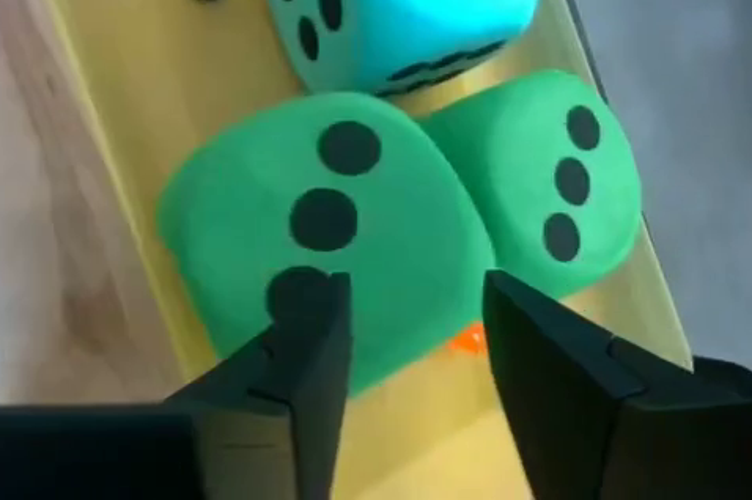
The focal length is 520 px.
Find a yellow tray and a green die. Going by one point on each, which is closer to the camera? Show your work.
Yellow tray: pixel (178, 66), depth: about 20.8 cm
Green die: pixel (317, 194), depth: about 13.3 cm
Depths: 13.3 < 20.8
Closer: green die
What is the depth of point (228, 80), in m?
0.216
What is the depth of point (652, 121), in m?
1.747
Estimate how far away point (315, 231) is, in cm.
13.1
